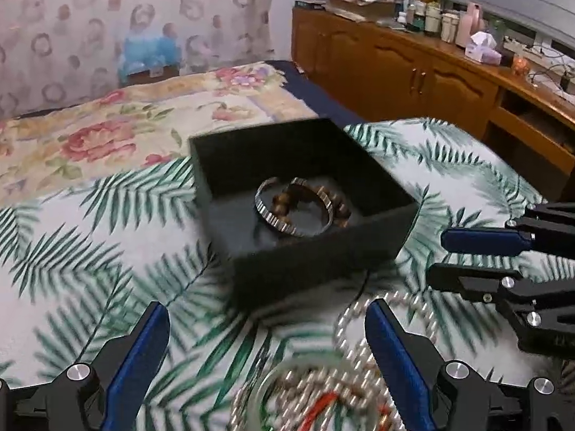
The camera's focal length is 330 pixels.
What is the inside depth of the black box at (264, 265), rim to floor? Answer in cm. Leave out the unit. 5
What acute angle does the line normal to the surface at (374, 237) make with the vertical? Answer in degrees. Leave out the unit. 88
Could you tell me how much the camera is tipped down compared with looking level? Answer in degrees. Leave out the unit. 44
